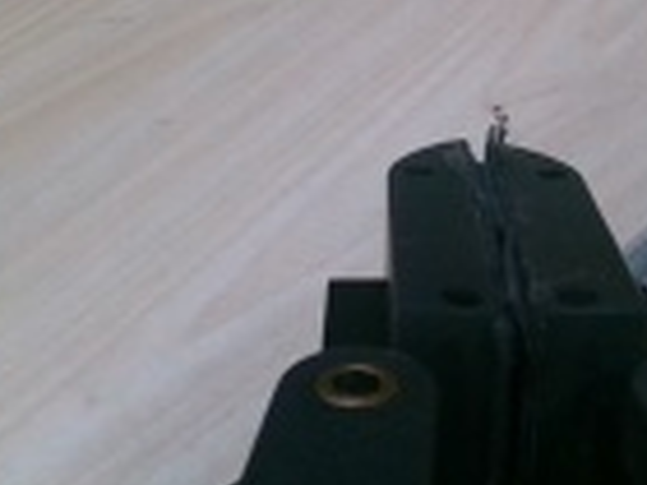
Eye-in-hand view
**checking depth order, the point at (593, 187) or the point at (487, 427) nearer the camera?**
the point at (487, 427)

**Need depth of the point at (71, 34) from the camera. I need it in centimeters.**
22.5 centimeters

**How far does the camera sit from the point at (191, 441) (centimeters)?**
18.2 centimeters

